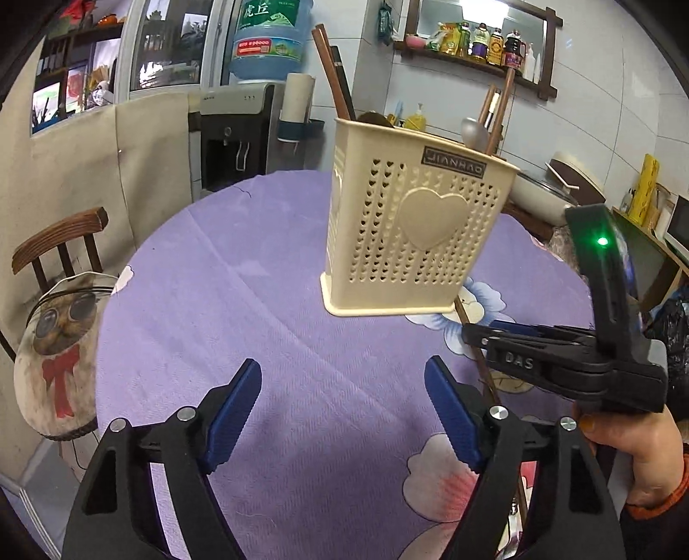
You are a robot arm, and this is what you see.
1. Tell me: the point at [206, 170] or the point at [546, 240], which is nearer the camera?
the point at [546, 240]
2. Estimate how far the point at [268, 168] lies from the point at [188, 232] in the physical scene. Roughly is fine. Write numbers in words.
fifty-nine centimetres
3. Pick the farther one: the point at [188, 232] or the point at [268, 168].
the point at [268, 168]
